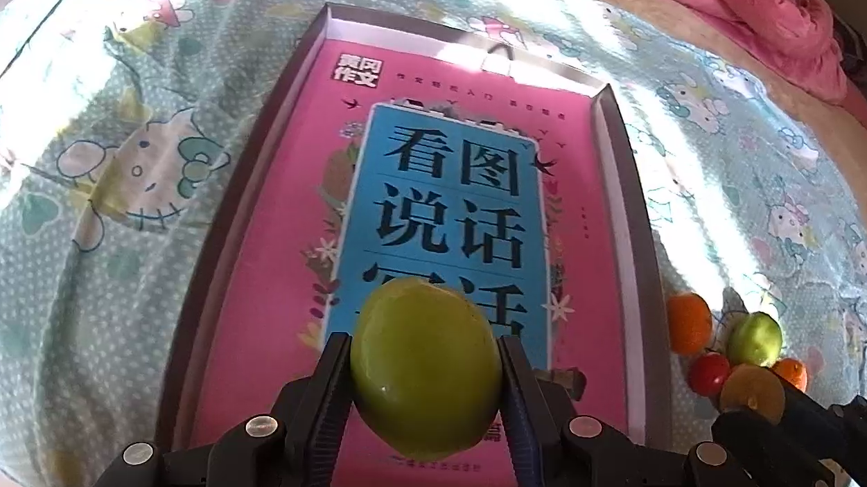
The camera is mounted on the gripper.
Q: Scanning the photo from top to bottom, which of the green apple or the pink book would you reach first?
A: the pink book
Q: From the point of view of a person staring straight into this camera, is the grey tray at pixel (639,246) toward their right or left?
A: left
